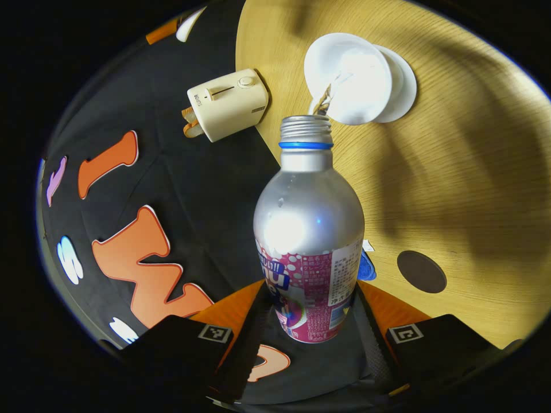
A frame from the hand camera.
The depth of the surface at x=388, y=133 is 18.3 centimetres.
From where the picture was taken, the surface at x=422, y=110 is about 12.0 centimetres away.
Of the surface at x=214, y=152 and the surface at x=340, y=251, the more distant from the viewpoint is the surface at x=214, y=152.
